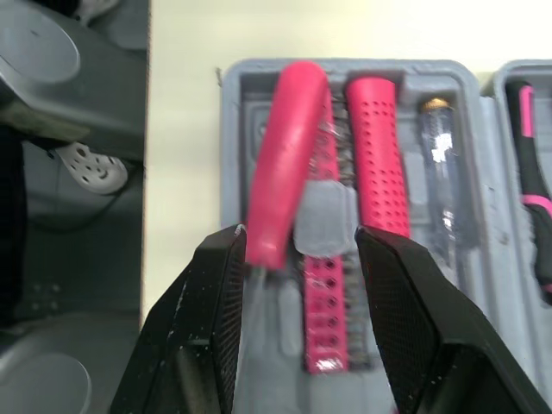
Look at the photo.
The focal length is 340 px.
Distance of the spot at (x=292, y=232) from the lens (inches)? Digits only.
5.7
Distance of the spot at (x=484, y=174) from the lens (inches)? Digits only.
5.9
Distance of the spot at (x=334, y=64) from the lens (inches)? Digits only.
6.1
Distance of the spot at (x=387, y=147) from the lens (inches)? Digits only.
5.9
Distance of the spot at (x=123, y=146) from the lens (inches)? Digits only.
12.2
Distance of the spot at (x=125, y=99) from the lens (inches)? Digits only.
11.2
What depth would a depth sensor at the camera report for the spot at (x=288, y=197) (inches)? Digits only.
5.6
